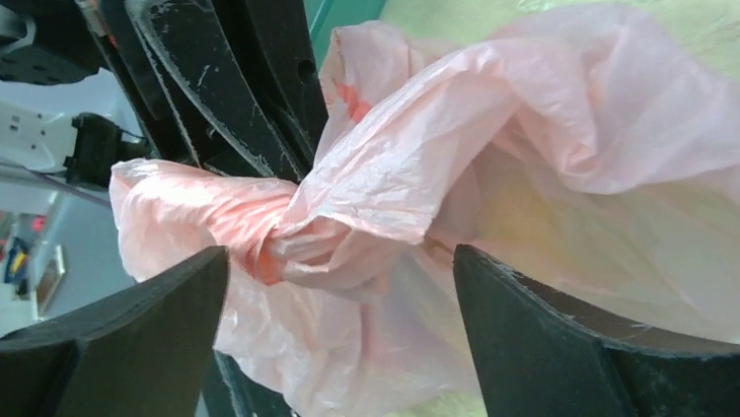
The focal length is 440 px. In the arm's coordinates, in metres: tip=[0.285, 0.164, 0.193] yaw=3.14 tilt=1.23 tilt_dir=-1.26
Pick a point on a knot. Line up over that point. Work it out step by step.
Knot: at (297, 235)
Going straight down, the gripper lands at: (339, 257)
Error right in the image ≈ -0.003 m
Error up in the image ≈ 0.006 m
Image right, in the arm's axes = (cos(yaw), sin(yaw)) = (cos(3.14), sin(3.14)) = (-1.000, 0.002)
Image up, in the arm's axes = (-sin(yaw), cos(yaw)) = (-0.002, -1.000)
Move = error right × image right + error up × image up = -0.003 × (-1.000, 0.002) + 0.006 × (-0.002, -1.000) = (0.003, -0.006) m
Goal = tip + move = (0.285, 0.164) + (0.003, -0.006) = (0.288, 0.158) m
Distance to move = √(0.003² + (-0.006)²) = 0.007 m
Lined up before the move (within 0.02 m)? 0.007 < 0.02, so yes
